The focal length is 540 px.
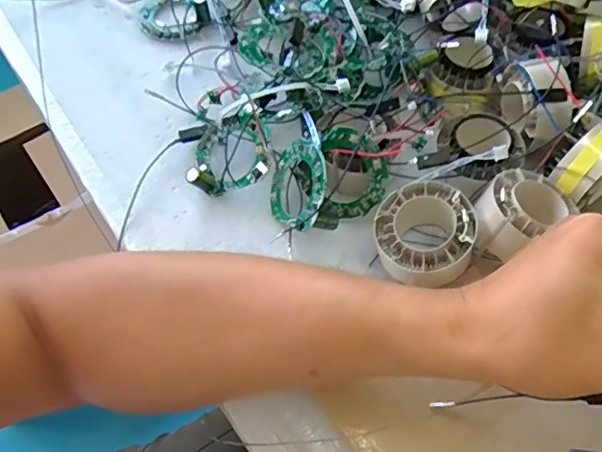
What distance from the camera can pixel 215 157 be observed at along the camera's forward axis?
432 mm

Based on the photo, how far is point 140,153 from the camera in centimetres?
43.7

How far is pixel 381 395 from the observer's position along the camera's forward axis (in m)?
0.33

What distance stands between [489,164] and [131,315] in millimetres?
255

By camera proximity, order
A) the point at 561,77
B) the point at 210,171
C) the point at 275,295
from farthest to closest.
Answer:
the point at 210,171 → the point at 561,77 → the point at 275,295

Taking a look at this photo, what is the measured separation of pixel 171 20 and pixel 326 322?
0.37m

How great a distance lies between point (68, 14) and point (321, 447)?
457mm

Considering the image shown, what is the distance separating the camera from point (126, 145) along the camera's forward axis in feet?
1.49

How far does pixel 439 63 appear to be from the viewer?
440mm

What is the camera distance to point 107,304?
30.3 cm

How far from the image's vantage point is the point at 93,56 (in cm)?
52.2

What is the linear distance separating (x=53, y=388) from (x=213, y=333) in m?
0.11

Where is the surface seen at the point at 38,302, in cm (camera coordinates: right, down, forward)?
(-14.4, 4.4, 31.0)

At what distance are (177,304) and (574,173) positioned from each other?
0.881 feet

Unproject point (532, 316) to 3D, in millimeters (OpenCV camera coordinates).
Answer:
(101, 39, 224)

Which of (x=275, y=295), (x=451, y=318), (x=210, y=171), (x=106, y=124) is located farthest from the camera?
(x=106, y=124)

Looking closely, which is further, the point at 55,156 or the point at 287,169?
the point at 55,156

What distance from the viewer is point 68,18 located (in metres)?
0.54

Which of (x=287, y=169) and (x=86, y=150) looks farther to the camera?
(x=86, y=150)

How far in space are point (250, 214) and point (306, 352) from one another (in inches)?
6.22

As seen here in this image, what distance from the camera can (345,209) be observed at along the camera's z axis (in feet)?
1.29

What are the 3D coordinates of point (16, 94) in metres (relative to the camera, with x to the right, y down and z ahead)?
(-0.606, -0.277, 1.252)

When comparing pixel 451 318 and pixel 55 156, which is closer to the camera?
pixel 451 318
